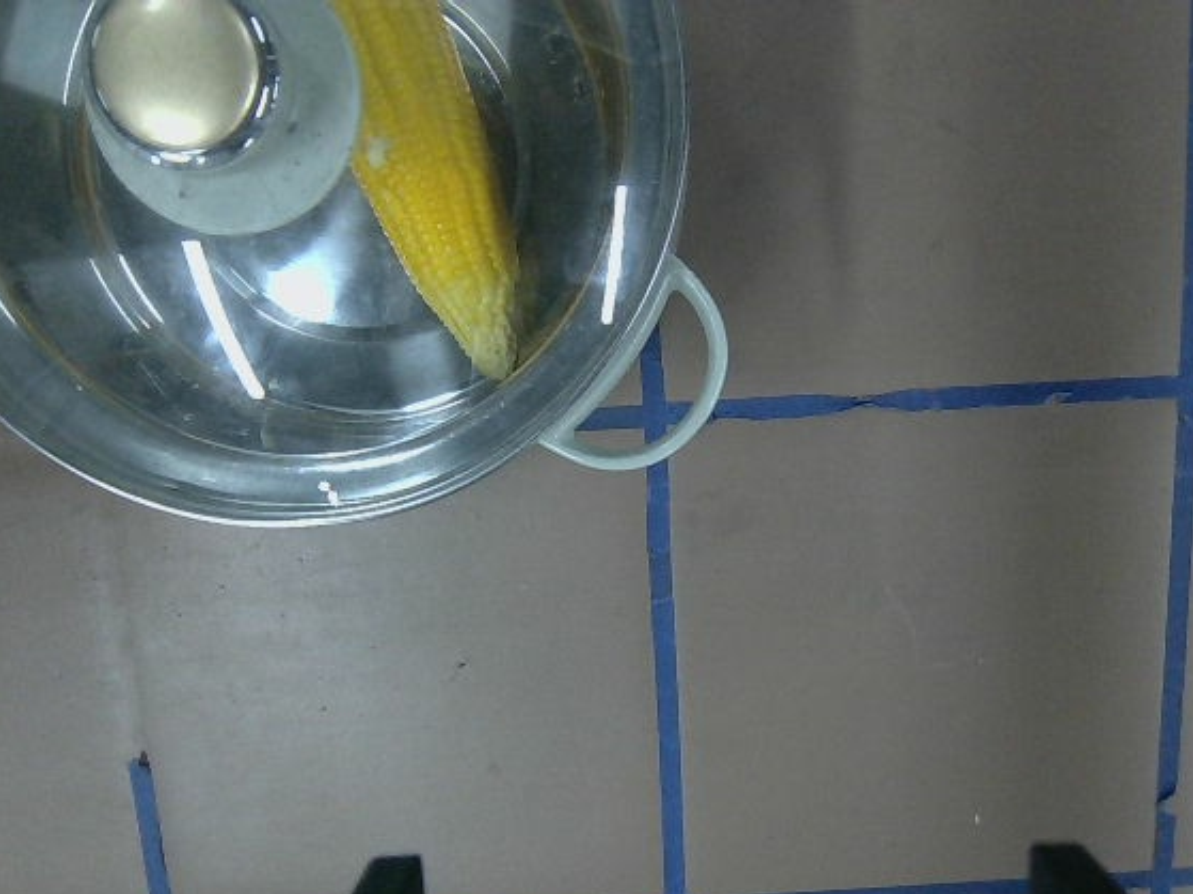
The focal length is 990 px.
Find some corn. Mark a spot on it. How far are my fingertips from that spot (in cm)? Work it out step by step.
Where the fingertips would meet: at (719, 869), depth ≈ 16.0 cm
Corn: at (421, 154), depth ≈ 32.0 cm
Ahead = object depth − fingertip depth = 32.0 − 16.0 = 16.0 cm
Right of the fingertips ≈ -8.4 cm
Down from the fingertips ≈ -17.3 cm
Straight-line distance = √(ahead² + right² + down²) = √(16.0² + (-8.4)² + (-17.3)²) = 25.0 cm
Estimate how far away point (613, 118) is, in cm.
31.3
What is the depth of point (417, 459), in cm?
31.4
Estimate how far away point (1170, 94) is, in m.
0.42
